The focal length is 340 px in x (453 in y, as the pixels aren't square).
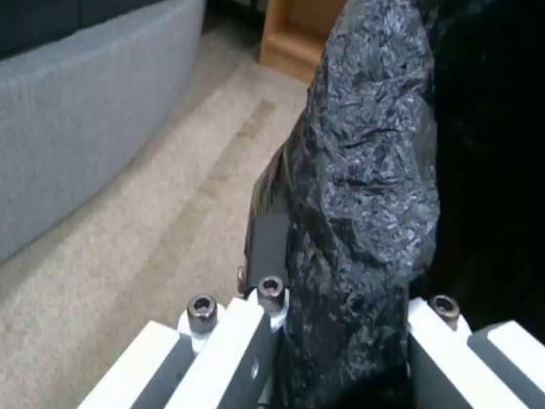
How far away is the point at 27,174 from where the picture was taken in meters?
0.407

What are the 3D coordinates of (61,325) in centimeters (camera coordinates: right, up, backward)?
(-24.2, -10.4, -38.9)

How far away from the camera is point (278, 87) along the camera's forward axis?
1013mm

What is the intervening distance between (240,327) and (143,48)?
22.02 inches

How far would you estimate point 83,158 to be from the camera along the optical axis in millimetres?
489

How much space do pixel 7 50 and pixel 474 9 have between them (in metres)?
0.430

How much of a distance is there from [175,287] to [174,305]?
2.3 cm

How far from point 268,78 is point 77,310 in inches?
30.33

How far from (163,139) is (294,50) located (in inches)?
21.66

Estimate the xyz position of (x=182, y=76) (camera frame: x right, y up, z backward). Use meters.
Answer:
(-0.204, 0.217, -0.773)

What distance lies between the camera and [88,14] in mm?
458

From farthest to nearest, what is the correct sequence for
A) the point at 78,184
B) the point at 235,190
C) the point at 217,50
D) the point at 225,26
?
the point at 225,26
the point at 217,50
the point at 235,190
the point at 78,184

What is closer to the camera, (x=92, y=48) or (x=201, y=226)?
(x=92, y=48)

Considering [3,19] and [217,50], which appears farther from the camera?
[217,50]

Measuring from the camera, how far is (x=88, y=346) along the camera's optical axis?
0.382 m

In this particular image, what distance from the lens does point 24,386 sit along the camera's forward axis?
33.9 centimetres

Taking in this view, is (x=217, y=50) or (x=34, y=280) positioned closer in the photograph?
(x=34, y=280)

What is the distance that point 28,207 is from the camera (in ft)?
1.392

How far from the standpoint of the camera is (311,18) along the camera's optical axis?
4.232ft

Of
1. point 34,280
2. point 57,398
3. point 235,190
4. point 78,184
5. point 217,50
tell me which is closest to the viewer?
point 57,398

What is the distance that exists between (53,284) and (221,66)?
0.710 meters

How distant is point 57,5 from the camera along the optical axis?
406 mm

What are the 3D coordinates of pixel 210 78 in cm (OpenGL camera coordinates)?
(-16.7, 25.7, -93.1)
